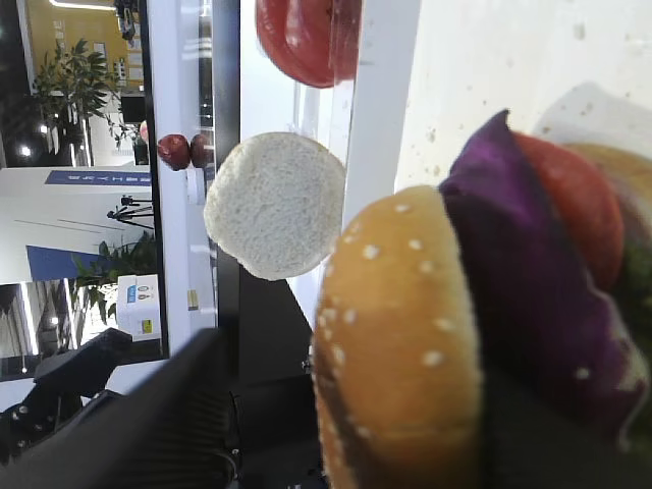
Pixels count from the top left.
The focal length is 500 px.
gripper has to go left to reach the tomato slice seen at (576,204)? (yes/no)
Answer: No.
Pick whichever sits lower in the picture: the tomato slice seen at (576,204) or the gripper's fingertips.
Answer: The gripper's fingertips.
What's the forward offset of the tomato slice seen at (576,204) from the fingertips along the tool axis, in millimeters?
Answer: 7 mm.
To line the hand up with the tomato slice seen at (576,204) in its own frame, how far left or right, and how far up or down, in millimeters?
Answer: Right 55 mm and up 39 mm.
